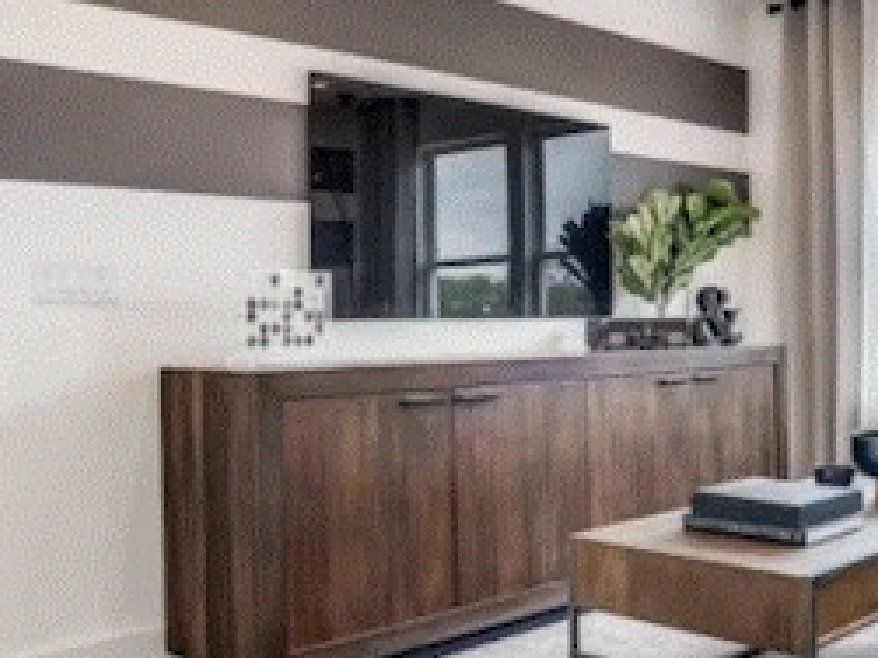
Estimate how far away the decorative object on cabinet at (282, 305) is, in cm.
374.6
